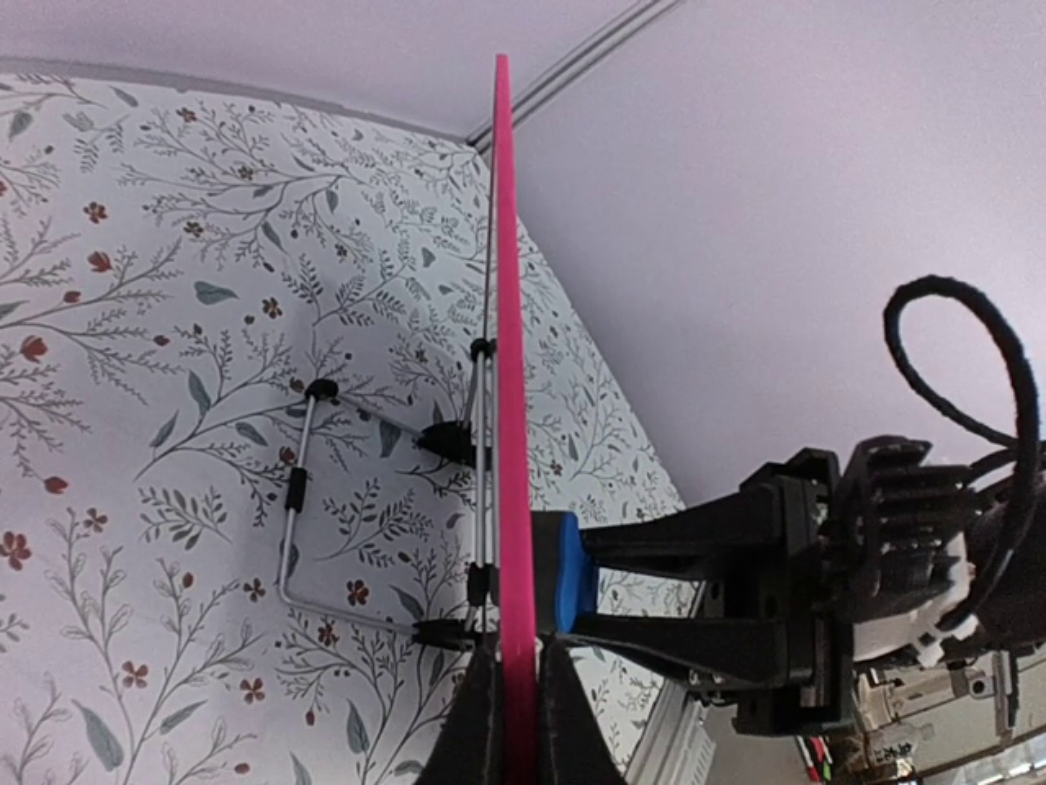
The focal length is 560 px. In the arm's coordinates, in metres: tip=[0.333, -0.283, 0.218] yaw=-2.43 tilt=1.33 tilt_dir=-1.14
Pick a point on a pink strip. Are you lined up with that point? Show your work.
Pink strip: at (517, 547)
Spot straight below the gripper: (176, 706)
Gap right in the image ≈ -0.004 m
Gap up in the image ≈ 0.022 m
Image right, in the arm's axes = (cos(yaw), sin(yaw)) = (cos(-2.43), sin(-2.43)) = (-0.757, -0.653)
Image up, in the arm's axes = (-sin(yaw), cos(yaw)) = (0.653, -0.757)
Move = gap right × image right + gap up × image up = -0.004 × (-0.757, -0.653) + 0.022 × (0.653, -0.757) = (0.017, -0.014) m
Goal = tip + move = (0.333, -0.283) + (0.017, -0.014) = (0.350, -0.297) m
Distance to move = √(0.017² + (-0.014)²) = 0.022 m
Lined up (within 0.02 m)? 0.022 ≥ 0.02, so no
